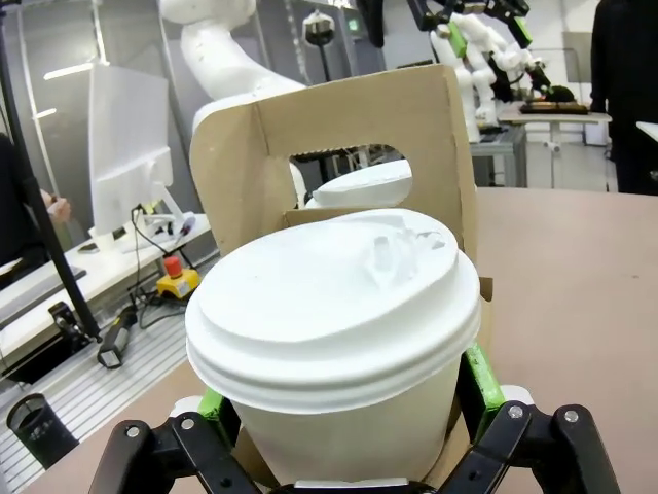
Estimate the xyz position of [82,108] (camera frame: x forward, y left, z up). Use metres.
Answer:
(2.179, 1.807, 1.070)

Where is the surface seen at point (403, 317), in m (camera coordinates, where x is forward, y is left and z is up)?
(0.086, -0.017, -0.015)

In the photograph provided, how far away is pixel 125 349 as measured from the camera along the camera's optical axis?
66.7 centimetres

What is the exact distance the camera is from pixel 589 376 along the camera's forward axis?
23.3 cm

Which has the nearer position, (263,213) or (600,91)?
(263,213)

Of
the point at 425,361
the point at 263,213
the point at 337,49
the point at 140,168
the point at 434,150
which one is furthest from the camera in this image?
the point at 337,49

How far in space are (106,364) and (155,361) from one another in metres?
0.109

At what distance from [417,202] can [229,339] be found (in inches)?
3.64

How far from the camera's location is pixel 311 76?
4.368 m

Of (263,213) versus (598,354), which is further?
(598,354)

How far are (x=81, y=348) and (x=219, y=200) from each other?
0.786 meters

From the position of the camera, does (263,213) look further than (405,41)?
No

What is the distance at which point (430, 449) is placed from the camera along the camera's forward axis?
0.115m

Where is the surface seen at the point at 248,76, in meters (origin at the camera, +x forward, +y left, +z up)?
(0.629, 0.150, 0.328)

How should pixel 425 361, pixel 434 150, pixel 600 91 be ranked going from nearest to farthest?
pixel 425 361
pixel 434 150
pixel 600 91

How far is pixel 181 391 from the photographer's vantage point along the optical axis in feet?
1.064

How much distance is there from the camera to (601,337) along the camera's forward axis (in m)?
0.266

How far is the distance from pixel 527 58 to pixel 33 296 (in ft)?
7.715

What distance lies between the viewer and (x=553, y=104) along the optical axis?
1608 millimetres

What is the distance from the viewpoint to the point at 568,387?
23.2cm

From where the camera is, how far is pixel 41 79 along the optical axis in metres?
1.848

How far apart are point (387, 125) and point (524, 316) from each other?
272 mm

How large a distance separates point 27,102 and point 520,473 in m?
2.960
